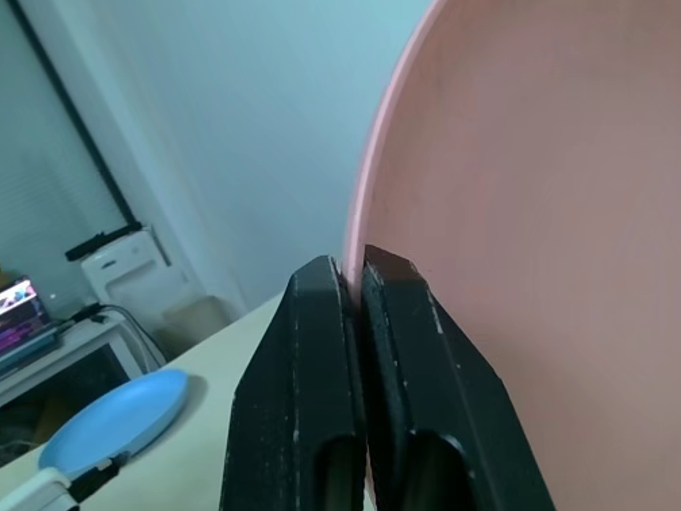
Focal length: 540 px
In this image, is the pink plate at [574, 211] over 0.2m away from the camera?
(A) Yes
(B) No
(B)
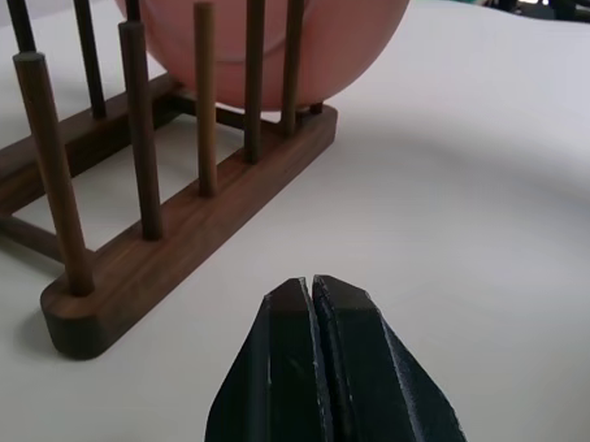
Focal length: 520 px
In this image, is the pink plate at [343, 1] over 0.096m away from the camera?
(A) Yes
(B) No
(A)
